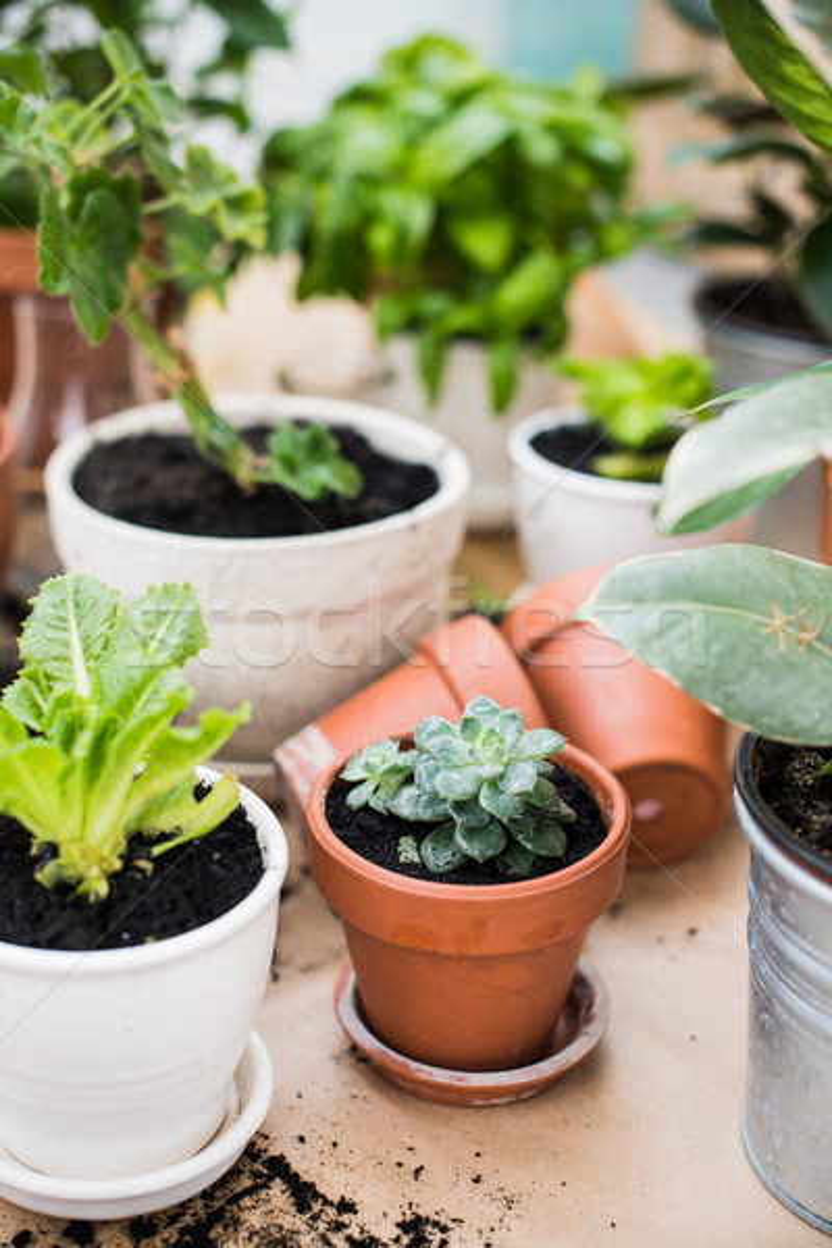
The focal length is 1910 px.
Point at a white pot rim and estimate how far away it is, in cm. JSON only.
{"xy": [271, 410], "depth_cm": 91.8}
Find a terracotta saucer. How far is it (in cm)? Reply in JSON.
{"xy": [483, 1084], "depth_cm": 69.0}
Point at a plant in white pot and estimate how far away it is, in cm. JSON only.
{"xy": [458, 231], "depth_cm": 103.2}
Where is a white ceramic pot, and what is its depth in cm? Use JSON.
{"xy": [279, 583], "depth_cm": 78.9}
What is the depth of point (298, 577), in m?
0.79
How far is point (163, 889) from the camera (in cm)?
63.2
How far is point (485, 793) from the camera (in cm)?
66.6
